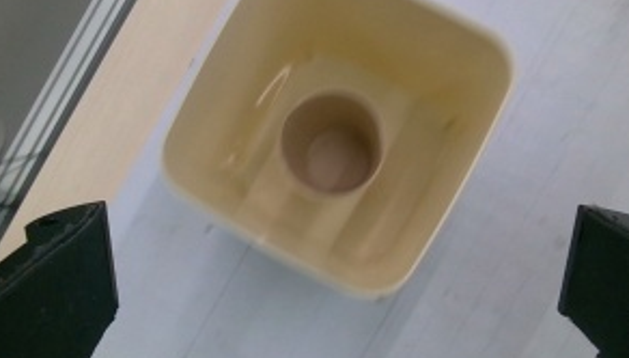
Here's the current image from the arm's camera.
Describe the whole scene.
A wrist or gripper camera looks down into a cream, square container with rounded corners, which has a round, brownish cup-like object inside. The container sits on a pale grey surface, with a light wood-toned strip and a metallic-looking edge toward the upper left. Two dark gripper fingers show at the lower left and lower right, open and apart.

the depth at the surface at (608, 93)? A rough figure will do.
Along the camera's viewing axis, the surface at (608, 93) is 0.38 m out.

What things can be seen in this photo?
A cream-coloured square container with a round brown cup-like object inside, a pale grey surface, a light wood-toned strip, a metallic-looking edge and two dark gripper fingers.

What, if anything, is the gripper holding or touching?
Nothing; its fingers are open

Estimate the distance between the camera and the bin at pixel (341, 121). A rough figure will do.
In this image, the depth of the bin at pixel (341, 121) is roughly 0.37 m.

